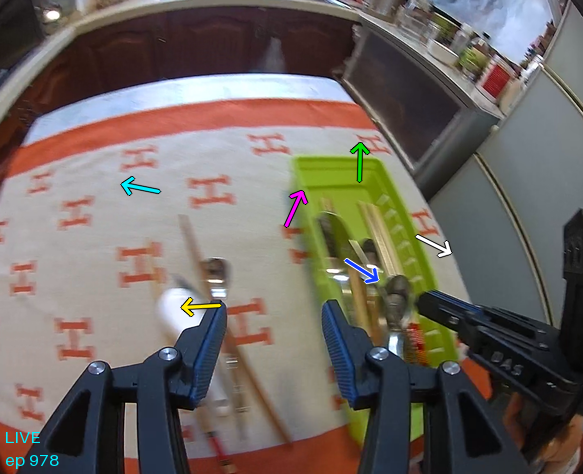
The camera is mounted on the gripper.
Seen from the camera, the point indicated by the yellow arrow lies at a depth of 19 cm.
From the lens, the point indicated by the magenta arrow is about 24 cm away.
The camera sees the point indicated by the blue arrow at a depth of 25 cm.
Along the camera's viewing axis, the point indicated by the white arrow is 30 cm out.
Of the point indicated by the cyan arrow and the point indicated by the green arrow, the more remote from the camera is the point indicated by the green arrow.
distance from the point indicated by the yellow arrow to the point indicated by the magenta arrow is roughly 15 cm
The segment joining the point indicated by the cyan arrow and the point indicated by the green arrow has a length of 34 cm.
